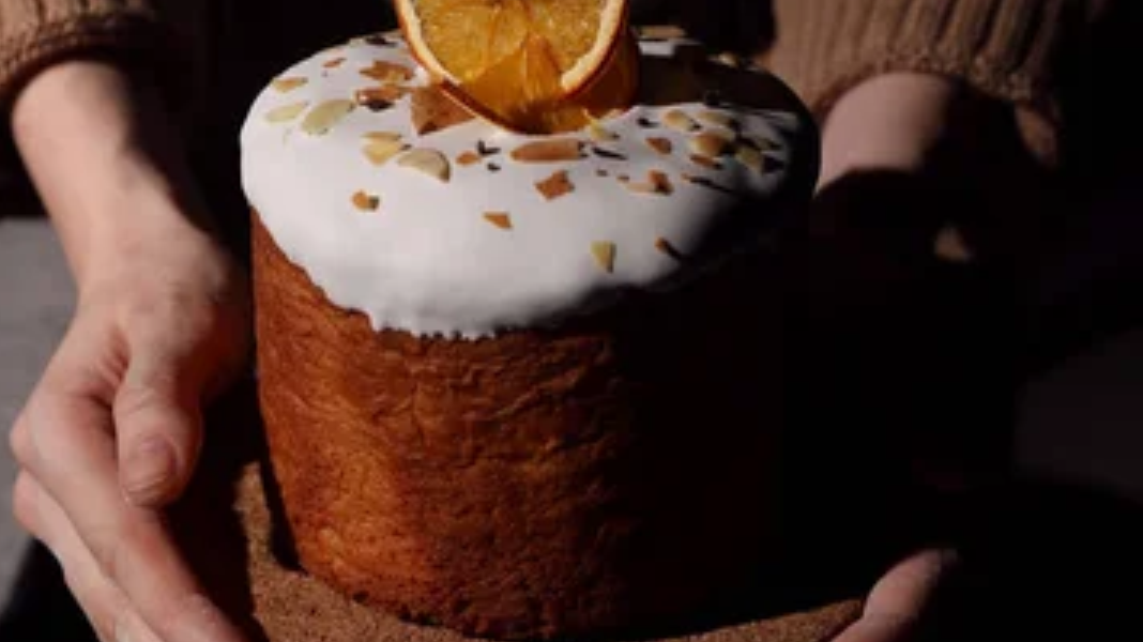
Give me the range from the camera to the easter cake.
around 0.682 m
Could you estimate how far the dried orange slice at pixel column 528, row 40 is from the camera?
around 0.705 m
